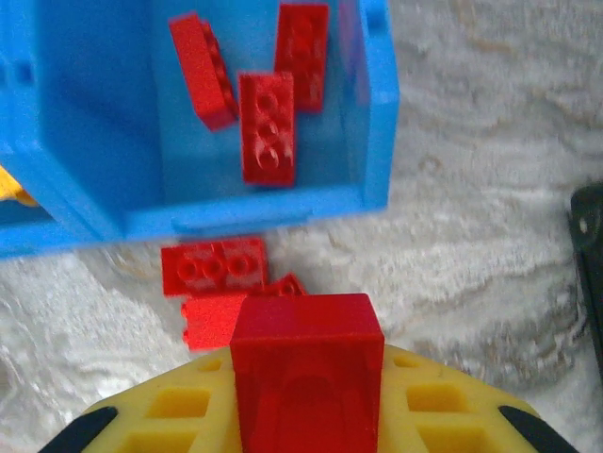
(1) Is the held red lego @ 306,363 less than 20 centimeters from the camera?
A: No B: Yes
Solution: B
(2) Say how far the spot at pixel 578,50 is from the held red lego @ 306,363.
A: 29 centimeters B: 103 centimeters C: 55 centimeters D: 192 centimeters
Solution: A
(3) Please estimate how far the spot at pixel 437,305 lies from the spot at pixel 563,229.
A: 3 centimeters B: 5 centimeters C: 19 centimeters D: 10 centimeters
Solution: D
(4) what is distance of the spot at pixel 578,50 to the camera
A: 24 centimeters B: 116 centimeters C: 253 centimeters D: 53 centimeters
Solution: A
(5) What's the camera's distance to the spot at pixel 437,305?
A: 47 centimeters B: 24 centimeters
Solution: B
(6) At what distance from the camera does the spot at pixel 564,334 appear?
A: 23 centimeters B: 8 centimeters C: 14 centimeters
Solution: A
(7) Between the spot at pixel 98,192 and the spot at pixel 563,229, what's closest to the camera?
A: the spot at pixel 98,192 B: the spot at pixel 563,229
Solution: A
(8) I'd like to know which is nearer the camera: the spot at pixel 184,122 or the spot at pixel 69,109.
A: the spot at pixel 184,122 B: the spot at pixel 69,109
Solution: B
